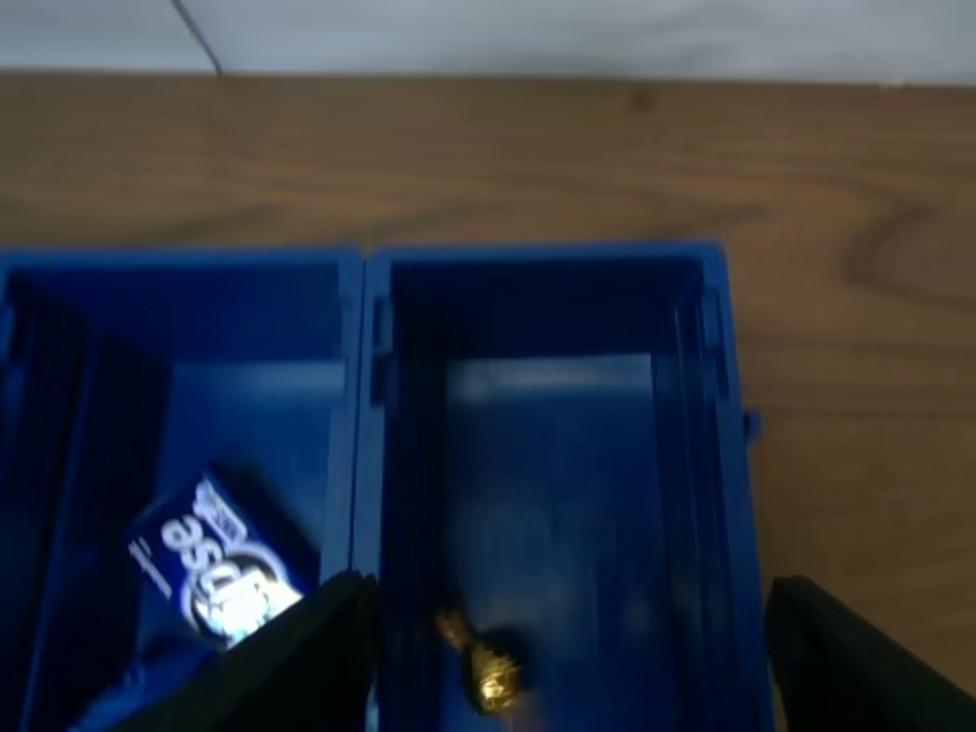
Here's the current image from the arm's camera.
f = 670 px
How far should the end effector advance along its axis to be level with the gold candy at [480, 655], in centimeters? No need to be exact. 7 cm
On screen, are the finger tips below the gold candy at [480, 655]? no
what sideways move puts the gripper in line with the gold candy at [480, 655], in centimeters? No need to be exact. left: 3 cm
